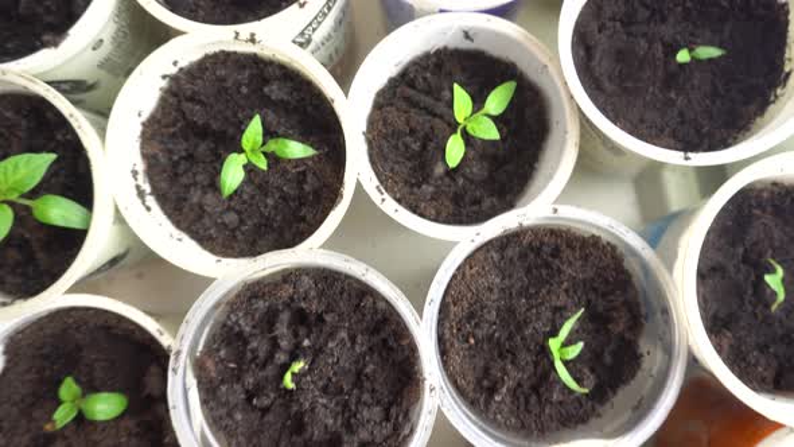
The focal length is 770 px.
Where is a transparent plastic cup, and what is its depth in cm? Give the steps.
Position in the image: (497, 47)
Edges: (357, 77), (578, 131)
Span in pixels = √((578 − 357)² + (131 − 77)²) = 228 px
Physical span ≈ 7.1 cm
Depth = focal length × physical span ÷ span in pixels = 770 × 7.1 ÷ 228 = 24.0 cm
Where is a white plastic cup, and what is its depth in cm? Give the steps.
Position in the image: (136, 171)
Edges: (125, 214), (306, 53)
Span in pixels = √((306 − 125)² + (214 − 53)²) = 242 px
Physical span ≈ 7.3 cm
Depth = focal length × physical span ÷ span in pixels = 770 × 7.3 ÷ 242 = 23.2 cm
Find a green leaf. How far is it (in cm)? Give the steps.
Position in the image: (61, 212)
Edges: (31, 205), (90, 221)
Span in pixels = √((90 − 31)² + (221 − 205)²) = 61 px
Physical span ≈ 1.8 cm
Depth = focal length × physical span ÷ span in pixels = 770 × 1.8 ÷ 61 = 22.7 cm
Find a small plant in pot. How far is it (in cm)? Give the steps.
Position in the image: (229, 152)
Edges: (108, 144), (350, 160)
Span in pixels = √((350 − 108)² + (160 − 144)²) = 243 px
Physical span ≈ 7.5 cm
Depth = focal length × physical span ÷ span in pixels = 770 × 7.5 ÷ 243 = 23.8 cm
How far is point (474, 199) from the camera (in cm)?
24.2
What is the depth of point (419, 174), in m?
0.243
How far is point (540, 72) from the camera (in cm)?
24.3
